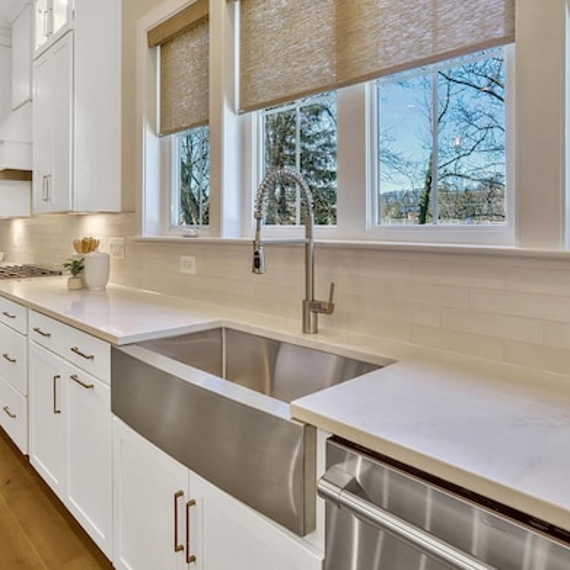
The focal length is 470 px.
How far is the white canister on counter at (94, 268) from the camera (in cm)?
263.9
